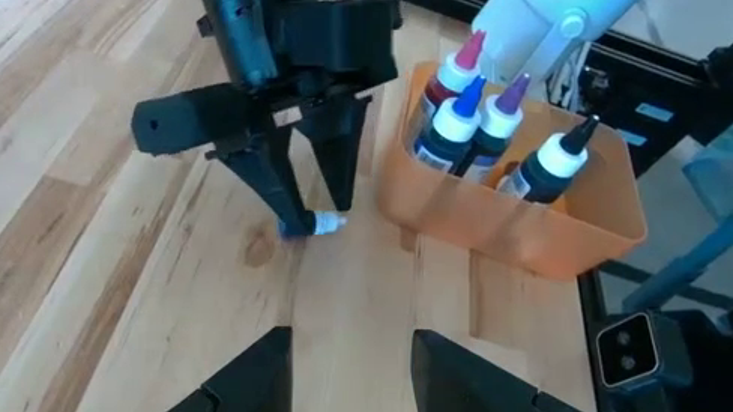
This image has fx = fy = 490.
Q1. Determine the vertical component, in the gripper camera image, of the small bottle at (500, 109)'s offset from the gripper's pointing line.
A1. 4.6 cm up.

Q2. Along the gripper's pointing direction, would the orange tray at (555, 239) lie beyond a 9 cm advance? True or false?
A2. True.

Q3. Would the small bottle at (500, 109) remain out ahead of the end effector after it moves 44 cm forward? True or false?
A3. False.

Q4. Give me the side offset to the small bottle at (500, 109), measured from the fingertips.
A4. 10.9 cm right.

Q5. For the next grasp on the orange tray, shift left or shift right?
A5. Right.

